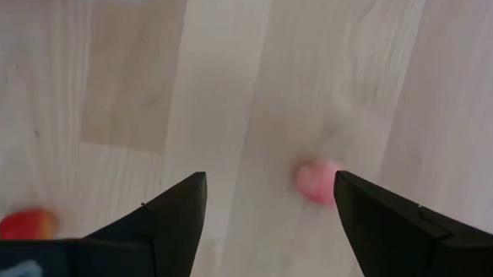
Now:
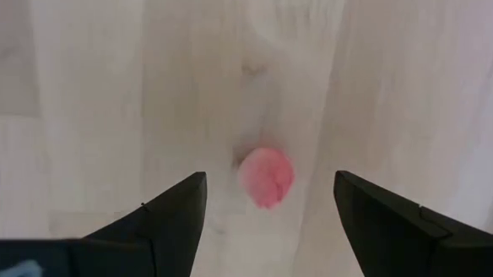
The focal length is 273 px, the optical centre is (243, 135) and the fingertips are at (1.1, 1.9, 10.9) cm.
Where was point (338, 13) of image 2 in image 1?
[398, 92]
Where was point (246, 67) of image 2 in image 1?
[325, 125]
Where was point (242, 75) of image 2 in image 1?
[322, 131]
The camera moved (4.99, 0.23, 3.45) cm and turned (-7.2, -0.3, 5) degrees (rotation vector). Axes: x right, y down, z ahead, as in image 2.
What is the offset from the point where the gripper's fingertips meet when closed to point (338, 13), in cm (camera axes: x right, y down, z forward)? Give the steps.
Same point in image 1: (398, 92)
Lens distortion: small
Corrected for the turn = (398, 92) rotated by (7.2, 0.3, -5) degrees = (399, 42)
Shift in x = 399 - 338 = 61 px
Pixels from centre = 399 - 243 = 156 px
Depth = (focal length · move right - pixels from centre · move ahead) / shift = (273 · 4.99 - 156 · 3.45) / 61 = (1362.27 - 538.2) / 61 = 824.07 / 61 = 13.5 cm
Right of the camera = (x - centre x) · depth / focal length = (338 - 243) · 13.5 / 273 = 4.7 cm
Down from the camera = (y - centre y) · depth / focal length = (13 - 135) · 13.5 / 273 = -6.0 cm
From the fingertips = (right, down, depth) - fingertips = (4.7, -6.0, 13.5) - (1.1, 1.9, 10.9) = (3.6, -7.9, 2.6) cm
If I closed now, would that point be between the fingertips? no
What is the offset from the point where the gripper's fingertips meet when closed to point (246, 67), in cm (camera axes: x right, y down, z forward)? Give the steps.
Same point in image 1: (325, 125)
Lens distortion: small
Corrected for the turn = (325, 125) rotated by (7.2, 0.3, -5) degrees = (325, 83)
Shift in x = 325 - 246 = 79 px
Pixels from centre = 325 - 243 = 82 px
Depth = (focal length · move right - pixels from centre · move ahead) / shift = (273 · 4.99 - 82 · 3.45) / 79 = (1362.27 - 282.9) / 79 = 1079.37 / 79 = 13.7 cm
Right of the camera = (x - centre x) · depth / focal length = (246 - 243) · 13.7 / 273 = 0.2 cm
Down from the camera = (y - centre y) · depth / focal length = (67 - 135) · 13.7 / 273 = -3.4 cm
From the fingertips = (right, down, depth) - fingertips = (0.2, -3.4, 13.7) - (1.1, 1.9, 10.9) = (-0.9, -5.3, 2.8) cm
If I closed now, would that point be between the fingertips? no
